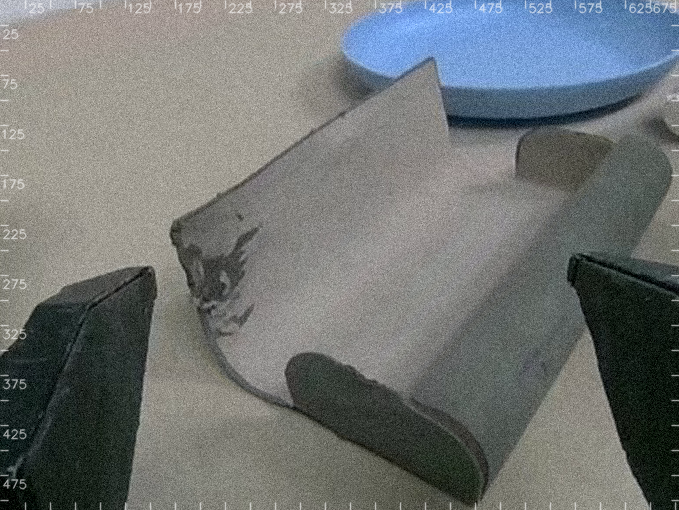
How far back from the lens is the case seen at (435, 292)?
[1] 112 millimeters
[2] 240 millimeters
2
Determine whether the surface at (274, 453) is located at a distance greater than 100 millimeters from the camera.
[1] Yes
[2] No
1
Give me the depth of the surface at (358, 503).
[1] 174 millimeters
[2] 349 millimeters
1
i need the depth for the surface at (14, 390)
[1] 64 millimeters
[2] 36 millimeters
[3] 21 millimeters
1
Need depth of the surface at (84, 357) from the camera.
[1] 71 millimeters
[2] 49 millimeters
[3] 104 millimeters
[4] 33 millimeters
1
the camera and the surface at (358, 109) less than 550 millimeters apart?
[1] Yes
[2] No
1
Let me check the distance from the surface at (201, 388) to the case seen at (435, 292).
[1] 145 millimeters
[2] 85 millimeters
2
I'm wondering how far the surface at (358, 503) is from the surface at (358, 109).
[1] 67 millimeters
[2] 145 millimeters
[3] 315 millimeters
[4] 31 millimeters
2
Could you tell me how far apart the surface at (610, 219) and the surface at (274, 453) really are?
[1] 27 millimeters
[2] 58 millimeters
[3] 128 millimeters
3
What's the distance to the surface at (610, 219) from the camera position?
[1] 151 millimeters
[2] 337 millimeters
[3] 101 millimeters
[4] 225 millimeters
4
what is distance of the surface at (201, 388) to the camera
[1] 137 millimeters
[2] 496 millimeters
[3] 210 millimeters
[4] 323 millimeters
3
